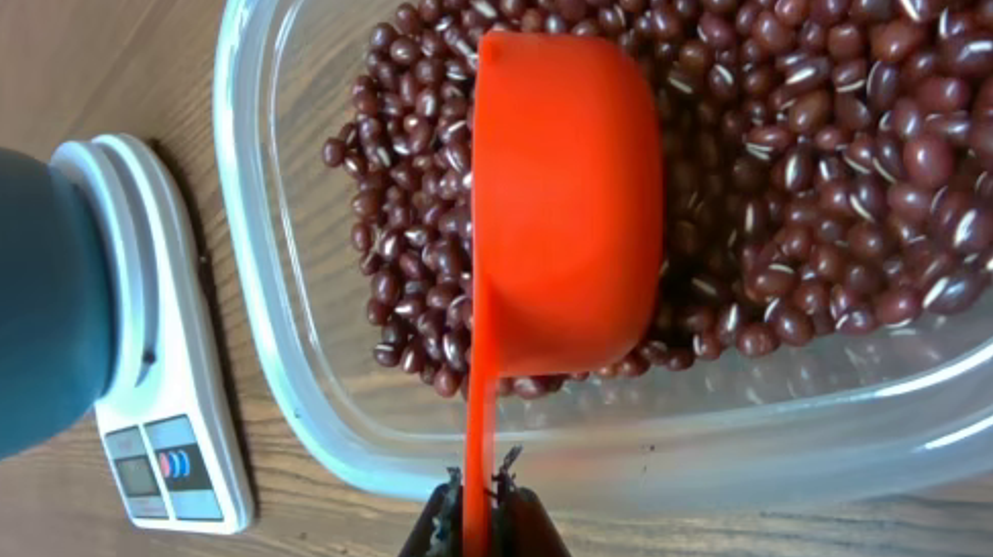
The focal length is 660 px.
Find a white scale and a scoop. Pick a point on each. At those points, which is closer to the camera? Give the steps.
White scale: pixel (162, 407), depth ≈ 33.8 cm
Scoop: pixel (563, 137), depth ≈ 9.5 cm
Comparison: 9.5 < 33.8
Closer to the camera: scoop
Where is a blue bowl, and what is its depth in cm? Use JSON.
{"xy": [3, 272], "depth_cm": 27.3}
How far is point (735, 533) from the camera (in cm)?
15.7
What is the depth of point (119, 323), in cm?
31.8
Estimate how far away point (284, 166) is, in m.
0.279
